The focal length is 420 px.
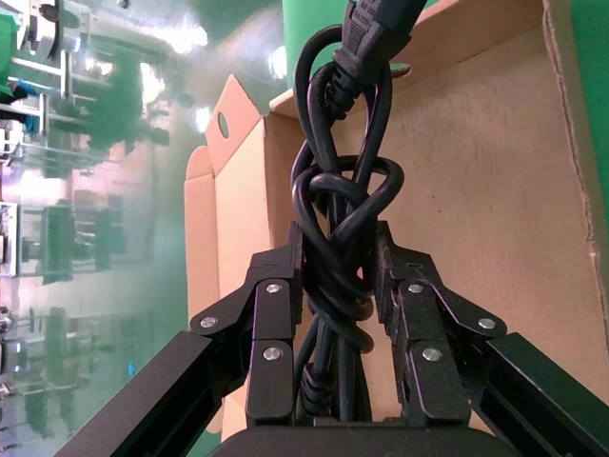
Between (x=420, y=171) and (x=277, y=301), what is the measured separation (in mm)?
206

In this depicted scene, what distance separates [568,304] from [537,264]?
0.027 m

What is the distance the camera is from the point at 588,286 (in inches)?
8.57

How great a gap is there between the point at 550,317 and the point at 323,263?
16.1 centimetres

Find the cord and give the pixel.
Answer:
(344, 190)

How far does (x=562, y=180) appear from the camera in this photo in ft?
0.744

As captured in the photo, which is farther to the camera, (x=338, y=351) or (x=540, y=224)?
(x=540, y=224)

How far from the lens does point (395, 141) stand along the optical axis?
30.6cm

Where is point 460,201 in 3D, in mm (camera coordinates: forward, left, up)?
(272, -103, 18)

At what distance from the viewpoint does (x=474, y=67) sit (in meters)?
0.264

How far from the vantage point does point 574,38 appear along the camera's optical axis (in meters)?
0.229

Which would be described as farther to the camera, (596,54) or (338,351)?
(596,54)

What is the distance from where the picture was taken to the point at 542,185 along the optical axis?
0.235m

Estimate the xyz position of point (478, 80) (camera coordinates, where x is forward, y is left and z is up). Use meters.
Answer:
(0.263, -0.111, 0.095)

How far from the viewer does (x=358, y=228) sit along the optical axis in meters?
0.147

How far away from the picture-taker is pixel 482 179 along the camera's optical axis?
261mm

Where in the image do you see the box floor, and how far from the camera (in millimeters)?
(482,190), 261 millimeters

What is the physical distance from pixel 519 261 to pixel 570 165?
0.201 ft
